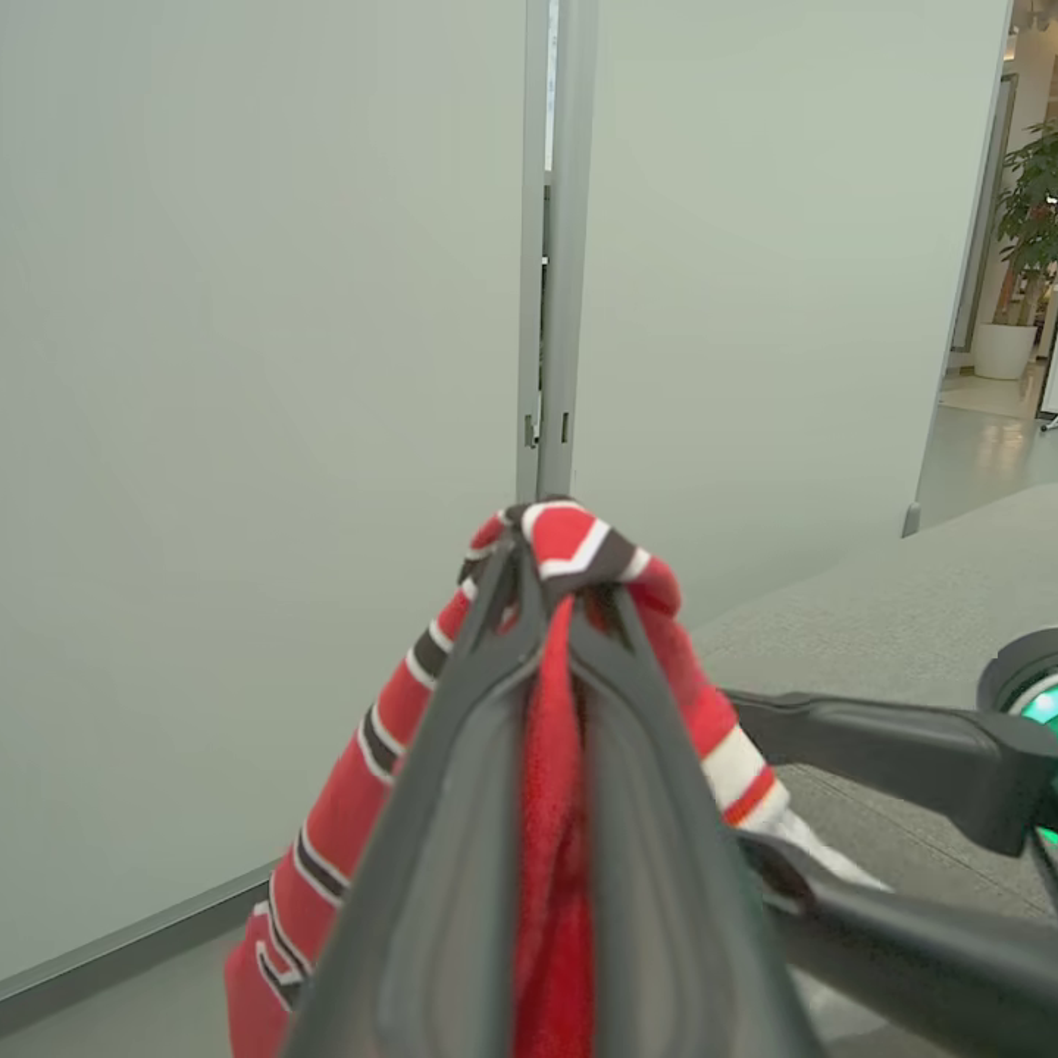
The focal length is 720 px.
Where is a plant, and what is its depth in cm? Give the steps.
Pixel: (1039, 203)
Edge pixels: (1018, 324), (1053, 120)
Apparent span = sqrt((1053 - 1018)^2 + (324 - 120)^2) = 207 px
Physical span: about 108.6 cm
Distance = focal length * physical span / apparent span = 720 * 108.6 / 207 = 377.7 cm
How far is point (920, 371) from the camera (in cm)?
134.6
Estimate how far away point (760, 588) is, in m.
1.18
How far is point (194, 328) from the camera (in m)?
0.54
